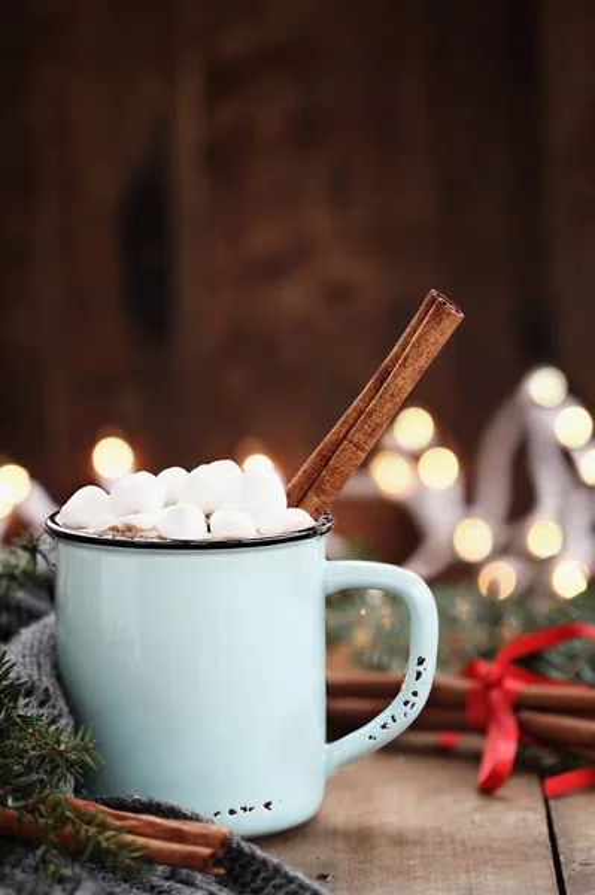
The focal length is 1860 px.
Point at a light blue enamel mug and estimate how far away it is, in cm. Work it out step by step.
Pixel: (219, 669)
Opposite edges: (58, 633), (419, 710)
Size in the image = √((419 − 58)² + (710 − 633)²) = 369 px
Real size ≈ 11.2 cm
Distance from the camera = focal length × real size / size in the image = 1860 × 11.2 / 369 = 56.5 cm
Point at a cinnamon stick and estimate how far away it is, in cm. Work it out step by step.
Pixel: (375, 406)
Opposite edges: (303, 507), (449, 302)
Size in the image = √((449 − 303)² + (507 − 302)²) = 252 px
Real size ≈ 8.1 cm
Distance from the camera = focal length × real size / size in the image = 1860 × 8.1 / 252 = 59.8 cm
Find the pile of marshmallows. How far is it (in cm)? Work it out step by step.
Pixel: (188, 504)
Opposite edges: (60, 510), (304, 510)
Size in the image = 304 − 60 = 244 px
Real size ≈ 7.5 cm
Distance from the camera = focal length × real size / size in the image = 1860 × 7.5 / 244 = 57.2 cm
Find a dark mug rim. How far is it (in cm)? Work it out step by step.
Pixel: (188, 546)
Opposite edges: (54, 537), (328, 531)
Size in the image = √((328 − 54)² + (537 − 531)²) = 274 px
Real size ≈ 8.3 cm
Distance from the camera = focal length × real size / size in the image = 1860 × 8.3 / 274 = 56.3 cm
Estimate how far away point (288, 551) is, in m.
0.561
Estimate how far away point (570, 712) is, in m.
0.644
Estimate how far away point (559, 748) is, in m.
0.639
